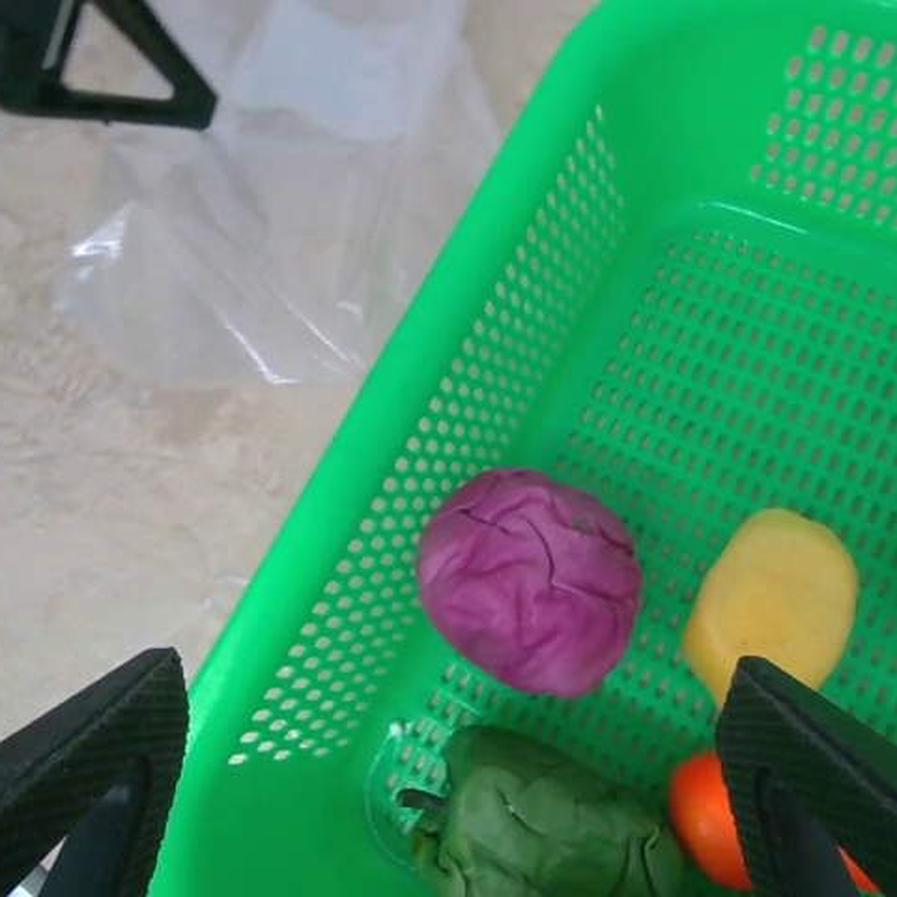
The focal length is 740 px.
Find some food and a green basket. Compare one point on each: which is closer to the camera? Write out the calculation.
Food: at (529, 569), depth ≈ 22.3 cm
Green basket: at (733, 253), depth ≈ 30.7 cm
Depths: 22.3 < 30.7
Closer to the camera: food
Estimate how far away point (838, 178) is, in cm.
27.9
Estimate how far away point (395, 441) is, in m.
0.225
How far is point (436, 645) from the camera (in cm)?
29.0
